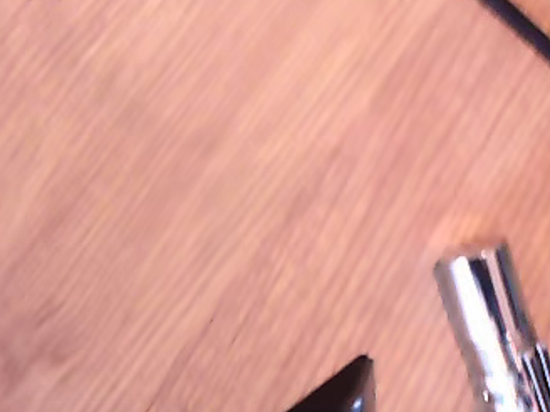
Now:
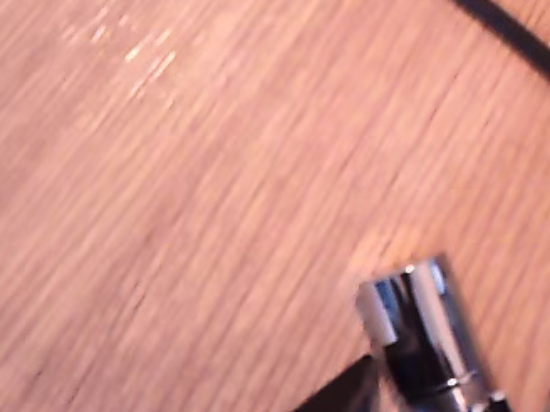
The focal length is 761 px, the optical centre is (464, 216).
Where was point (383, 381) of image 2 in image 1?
[451, 328]
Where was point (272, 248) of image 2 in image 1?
[375, 228]
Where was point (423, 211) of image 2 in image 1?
[485, 201]
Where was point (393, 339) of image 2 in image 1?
[461, 301]
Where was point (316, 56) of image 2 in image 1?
[411, 77]
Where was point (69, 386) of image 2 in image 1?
[232, 328]
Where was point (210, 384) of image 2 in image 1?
[330, 329]
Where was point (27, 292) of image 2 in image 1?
[202, 259]
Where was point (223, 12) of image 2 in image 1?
[343, 41]
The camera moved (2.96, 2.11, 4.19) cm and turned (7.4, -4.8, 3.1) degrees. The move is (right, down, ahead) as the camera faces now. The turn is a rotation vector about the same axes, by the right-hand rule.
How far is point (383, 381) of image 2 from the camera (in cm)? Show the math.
In image 1: (451, 328)
Lens distortion: small
With the camera's turn undone = (451, 328) rotated by (-7.4, 4.8, -3.1) degrees = (524, 430)
Shift in x = 524 − 383 = 141 px
Pixels from centre = 524 − 464 = 60 px
Depth = (focal length × move right − pixels from centre × move ahead) ÷ shift = (761 × 2.96 − 60 × 4.19) ÷ 141 = (2252.56 − 251.4) ÷ 141 = 2001.16 ÷ 141 = 14.2 cm
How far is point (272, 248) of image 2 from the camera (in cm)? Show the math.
In image 1: (375, 228)
Lens distortion: small
With the camera's turn undone = (375, 228) rotated by (-7.4, 4.8, -3.1) degrees = (442, 330)
Shift in x = 442 − 272 = 170 px
Pixels from centre = 442 − 464 = -22 px
Depth = (focal length × move right − pixels from centre × move ahead) ÷ shift = (761 × 2.96 − (-22) × 4.19) ÷ 170 = (2252.56 − (-92.18)) ÷ 170 = 2344.74 ÷ 170 = 13.8 cm
